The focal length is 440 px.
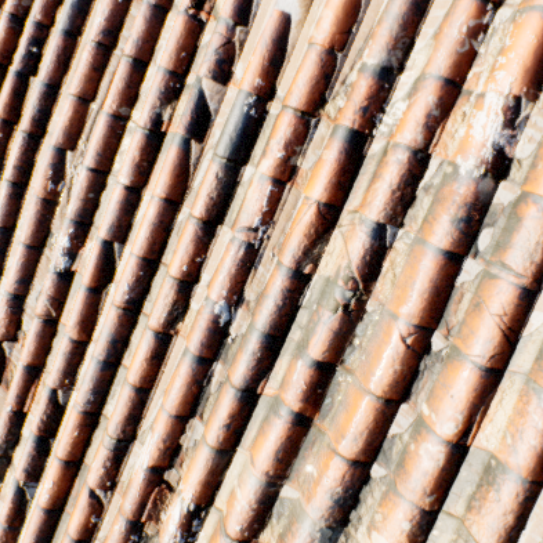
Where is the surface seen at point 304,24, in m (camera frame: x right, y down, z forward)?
(0.11, -0.79, 1.42)

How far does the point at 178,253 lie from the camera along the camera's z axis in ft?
5.04

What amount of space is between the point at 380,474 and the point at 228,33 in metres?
1.48

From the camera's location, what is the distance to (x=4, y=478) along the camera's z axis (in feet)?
6.64

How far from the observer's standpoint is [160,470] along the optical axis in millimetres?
1574

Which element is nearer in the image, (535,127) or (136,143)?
(535,127)

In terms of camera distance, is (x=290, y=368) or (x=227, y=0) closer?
(x=290, y=368)

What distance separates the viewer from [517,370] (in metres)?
1.12

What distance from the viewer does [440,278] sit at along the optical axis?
3.83ft

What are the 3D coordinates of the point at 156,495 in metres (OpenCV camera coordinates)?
(-0.41, 0.80, 1.60)

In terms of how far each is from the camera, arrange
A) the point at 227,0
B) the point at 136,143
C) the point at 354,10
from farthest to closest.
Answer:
the point at 136,143
the point at 227,0
the point at 354,10

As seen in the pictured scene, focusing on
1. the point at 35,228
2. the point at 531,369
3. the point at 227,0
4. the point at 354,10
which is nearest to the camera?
the point at 531,369

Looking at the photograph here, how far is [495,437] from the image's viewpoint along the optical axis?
3.72 feet

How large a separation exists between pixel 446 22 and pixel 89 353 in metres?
1.69

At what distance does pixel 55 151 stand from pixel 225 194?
2.71ft

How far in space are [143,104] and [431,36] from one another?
3.49ft

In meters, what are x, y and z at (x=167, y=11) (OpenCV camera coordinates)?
(-0.38, -0.97, 1.67)

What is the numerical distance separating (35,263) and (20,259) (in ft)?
0.19

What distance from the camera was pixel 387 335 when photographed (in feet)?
4.01

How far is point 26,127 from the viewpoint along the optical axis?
6.28 ft

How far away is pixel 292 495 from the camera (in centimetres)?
138

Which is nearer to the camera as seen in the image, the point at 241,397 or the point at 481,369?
the point at 481,369

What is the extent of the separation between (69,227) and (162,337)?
0.63m
